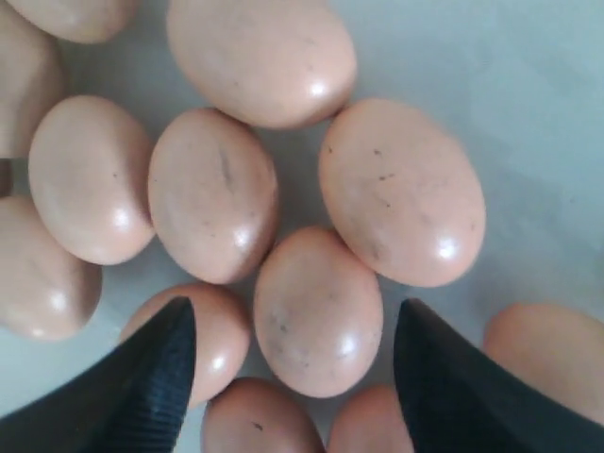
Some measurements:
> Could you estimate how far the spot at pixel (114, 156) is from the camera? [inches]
6.0
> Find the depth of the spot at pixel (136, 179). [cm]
15.6
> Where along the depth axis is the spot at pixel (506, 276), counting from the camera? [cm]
16.5
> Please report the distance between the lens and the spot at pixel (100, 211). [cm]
15.1
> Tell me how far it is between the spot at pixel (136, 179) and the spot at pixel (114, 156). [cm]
1.0
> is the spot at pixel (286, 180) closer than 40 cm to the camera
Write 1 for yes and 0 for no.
1
